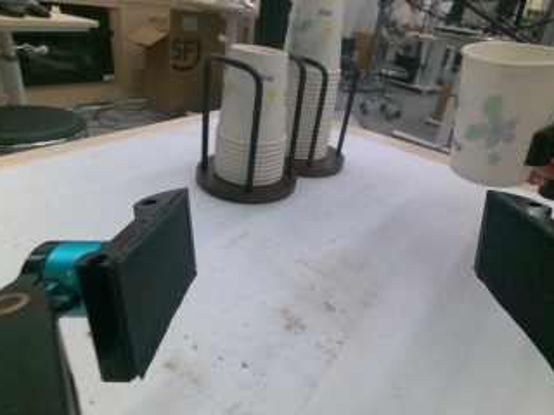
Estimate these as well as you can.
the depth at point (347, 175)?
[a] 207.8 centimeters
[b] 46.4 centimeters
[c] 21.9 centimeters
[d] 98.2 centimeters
b
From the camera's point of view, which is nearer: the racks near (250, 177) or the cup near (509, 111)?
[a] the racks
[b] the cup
b
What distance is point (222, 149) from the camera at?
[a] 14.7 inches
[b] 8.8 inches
a
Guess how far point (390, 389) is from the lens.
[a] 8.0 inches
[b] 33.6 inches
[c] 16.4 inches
a
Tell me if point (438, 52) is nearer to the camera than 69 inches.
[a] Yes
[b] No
b
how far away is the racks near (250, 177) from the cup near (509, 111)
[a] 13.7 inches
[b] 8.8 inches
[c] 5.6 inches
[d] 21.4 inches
b
